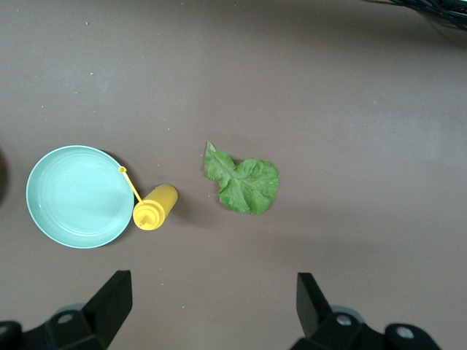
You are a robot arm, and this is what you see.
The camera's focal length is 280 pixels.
1. Would the left arm have the shorter reach to the yellow squeeze bottle seen at 151,211, if arms stood at the photo's left and right edges?
Yes
2. Exchanging the yellow squeeze bottle seen at 151,211 with the green lettuce leaf, does the green lettuce leaf travel toward the image's left or right side?
Left
